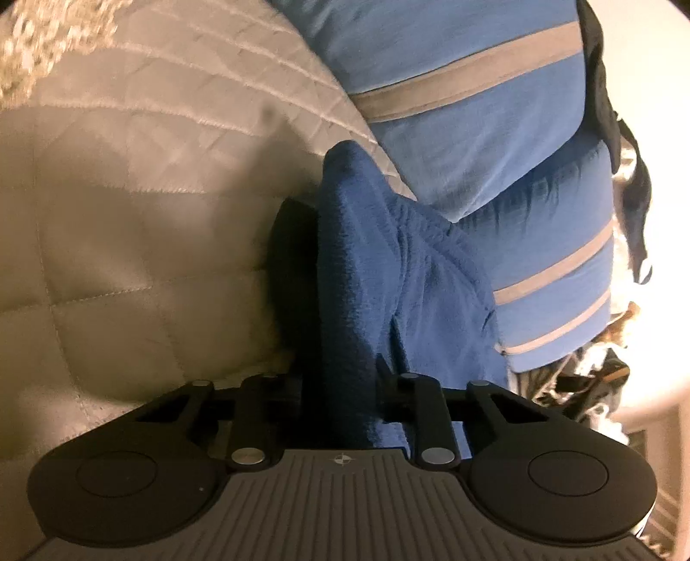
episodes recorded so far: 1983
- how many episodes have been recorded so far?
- 1983 episodes
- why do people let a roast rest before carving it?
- resting helps the meat hold on to its juices when it's cut.
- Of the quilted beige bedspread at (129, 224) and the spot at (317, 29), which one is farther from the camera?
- the spot at (317, 29)
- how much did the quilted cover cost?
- can't tell from the photo
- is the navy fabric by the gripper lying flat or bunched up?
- it's bunched up, with a fold standing up between the fingers.
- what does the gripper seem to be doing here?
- picking up or handling a piece of cloth
